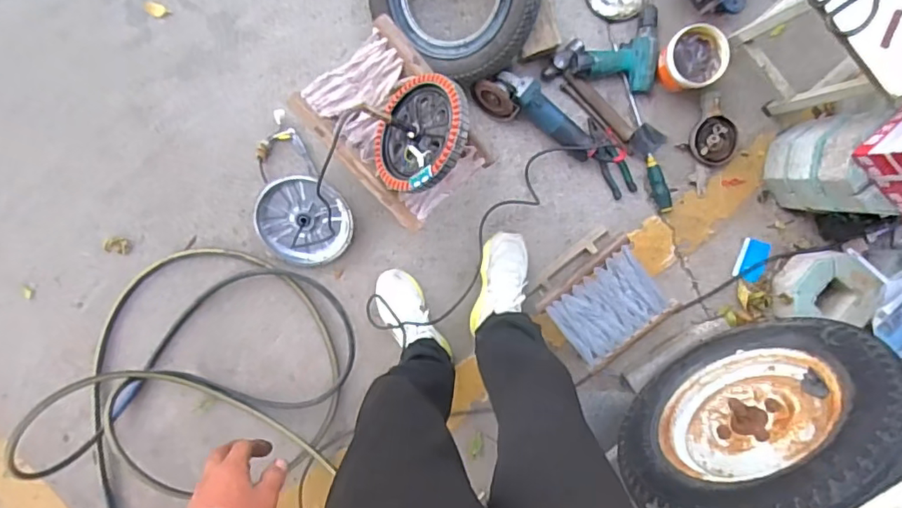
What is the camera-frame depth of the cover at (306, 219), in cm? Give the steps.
Edge pixels: (253, 221), (354, 221)
Actual size parallel to the image plane ≈ 22.8 cm
Apparent size = 354 - 253 = 101 px
Focal length ≈ 540 px
Depth = focal length * actual size / apparent size = 540 * 22.8 / 101 = 121.9 cm
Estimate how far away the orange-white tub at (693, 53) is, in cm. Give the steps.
Edge pixels: (658, 57), (730, 57)
Actual size parallel to the image plane ≈ 15.6 cm
Apparent size = 730 - 658 = 72 px
Depth = focal length * actual size / apparent size = 540 * 15.6 / 72 = 117.0 cm
